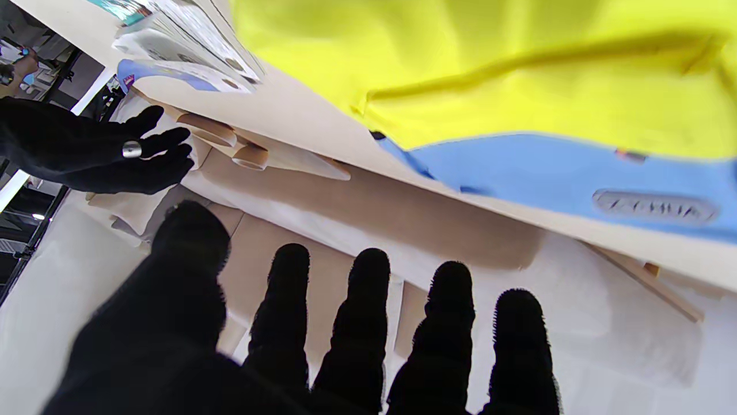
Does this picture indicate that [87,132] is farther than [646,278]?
No

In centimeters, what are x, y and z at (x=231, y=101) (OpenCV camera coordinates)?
(-22.2, -20.6, 57.6)

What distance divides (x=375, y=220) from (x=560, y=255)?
312 mm

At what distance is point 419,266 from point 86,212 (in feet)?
3.028

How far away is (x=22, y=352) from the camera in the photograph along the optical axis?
771 mm

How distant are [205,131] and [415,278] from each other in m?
0.621

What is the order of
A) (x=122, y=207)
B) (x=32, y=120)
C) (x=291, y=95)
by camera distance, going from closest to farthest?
(x=32, y=120) → (x=291, y=95) → (x=122, y=207)

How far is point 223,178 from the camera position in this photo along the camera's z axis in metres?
0.770

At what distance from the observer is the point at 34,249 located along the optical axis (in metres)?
0.855

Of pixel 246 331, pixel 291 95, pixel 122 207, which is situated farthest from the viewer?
pixel 122 207

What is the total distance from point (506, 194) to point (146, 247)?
0.861 metres

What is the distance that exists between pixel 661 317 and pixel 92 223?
4.109ft

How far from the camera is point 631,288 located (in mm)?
487

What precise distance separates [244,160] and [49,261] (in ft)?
2.027

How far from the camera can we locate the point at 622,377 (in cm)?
46.6

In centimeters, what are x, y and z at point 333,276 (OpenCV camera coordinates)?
(-3.7, 12.1, 60.3)

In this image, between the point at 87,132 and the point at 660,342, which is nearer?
the point at 87,132

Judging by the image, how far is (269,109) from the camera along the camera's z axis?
527 mm

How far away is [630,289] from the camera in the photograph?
0.487 m

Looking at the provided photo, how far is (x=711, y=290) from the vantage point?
0.464 meters

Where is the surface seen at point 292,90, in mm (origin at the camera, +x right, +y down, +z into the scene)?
(-82, -167, 427)

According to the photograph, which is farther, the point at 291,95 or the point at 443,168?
the point at 291,95

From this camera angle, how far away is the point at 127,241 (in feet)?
2.719
